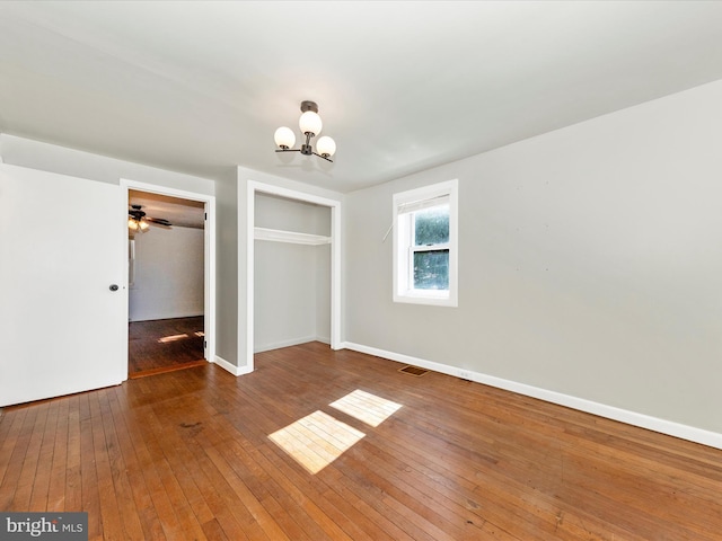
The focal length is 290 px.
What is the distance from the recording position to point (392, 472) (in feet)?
6.13

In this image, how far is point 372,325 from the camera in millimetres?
4500

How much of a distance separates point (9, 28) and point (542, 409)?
4627 millimetres

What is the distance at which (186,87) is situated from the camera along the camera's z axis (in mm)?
2113

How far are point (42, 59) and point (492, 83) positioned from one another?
2.98 metres

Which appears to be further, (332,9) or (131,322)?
(131,322)

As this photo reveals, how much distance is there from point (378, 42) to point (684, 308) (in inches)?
116

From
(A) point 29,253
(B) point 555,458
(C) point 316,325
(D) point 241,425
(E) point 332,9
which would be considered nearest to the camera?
(E) point 332,9

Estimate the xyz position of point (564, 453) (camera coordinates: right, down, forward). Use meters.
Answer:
(1.45, 1.30, 2.06)

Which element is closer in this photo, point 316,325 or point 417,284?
point 417,284

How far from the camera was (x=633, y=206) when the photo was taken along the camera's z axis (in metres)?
2.44

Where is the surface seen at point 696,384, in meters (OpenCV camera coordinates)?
(2.54, 0.86, 2.19)

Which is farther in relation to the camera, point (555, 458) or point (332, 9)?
point (555, 458)

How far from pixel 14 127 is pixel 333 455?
13.5ft

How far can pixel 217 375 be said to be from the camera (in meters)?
3.61

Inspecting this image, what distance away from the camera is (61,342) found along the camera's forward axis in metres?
3.01

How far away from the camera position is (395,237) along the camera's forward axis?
4.16 meters

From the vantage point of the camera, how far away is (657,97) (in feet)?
7.54

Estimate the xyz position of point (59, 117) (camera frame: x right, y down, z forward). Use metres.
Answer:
(-2.63, -1.33, 2.52)

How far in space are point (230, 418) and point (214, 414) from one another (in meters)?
0.19

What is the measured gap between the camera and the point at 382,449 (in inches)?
83.4

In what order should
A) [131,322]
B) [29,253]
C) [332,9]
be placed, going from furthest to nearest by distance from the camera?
[131,322]
[29,253]
[332,9]

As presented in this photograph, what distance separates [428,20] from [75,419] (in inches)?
159
